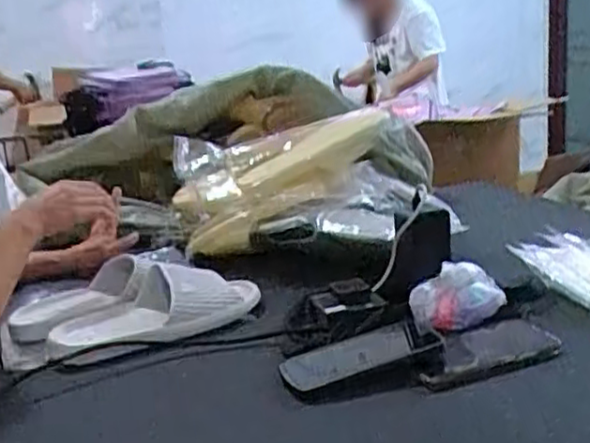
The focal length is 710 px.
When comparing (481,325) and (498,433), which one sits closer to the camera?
(498,433)

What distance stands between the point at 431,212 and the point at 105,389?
16.58 inches

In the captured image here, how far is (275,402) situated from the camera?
806 mm

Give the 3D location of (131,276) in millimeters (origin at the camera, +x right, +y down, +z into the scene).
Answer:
(-219, 74, 958)

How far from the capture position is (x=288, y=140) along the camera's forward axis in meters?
1.14

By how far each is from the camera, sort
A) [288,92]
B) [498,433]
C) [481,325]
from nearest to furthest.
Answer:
1. [498,433]
2. [481,325]
3. [288,92]

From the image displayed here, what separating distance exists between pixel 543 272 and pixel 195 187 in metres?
0.58

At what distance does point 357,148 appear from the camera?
3.823ft

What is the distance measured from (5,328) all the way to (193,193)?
1.334 feet

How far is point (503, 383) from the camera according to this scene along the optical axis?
2.232ft

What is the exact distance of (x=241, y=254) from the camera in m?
1.17

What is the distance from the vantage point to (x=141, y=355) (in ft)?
2.67

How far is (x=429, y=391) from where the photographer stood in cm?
69.0

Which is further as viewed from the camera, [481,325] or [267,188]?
[267,188]

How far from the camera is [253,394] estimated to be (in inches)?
31.40

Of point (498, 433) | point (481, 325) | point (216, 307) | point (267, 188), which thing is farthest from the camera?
point (267, 188)

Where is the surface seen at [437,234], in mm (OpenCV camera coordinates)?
(171, 15, 842)

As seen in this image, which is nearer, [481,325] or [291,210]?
[481,325]

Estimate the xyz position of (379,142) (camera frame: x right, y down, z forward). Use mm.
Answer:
(143, -134, 1191)

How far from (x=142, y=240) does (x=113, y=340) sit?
52.0cm

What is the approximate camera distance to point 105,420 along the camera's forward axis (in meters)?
0.80

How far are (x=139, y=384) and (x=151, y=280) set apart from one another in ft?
0.57

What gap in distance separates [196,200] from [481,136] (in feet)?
6.03
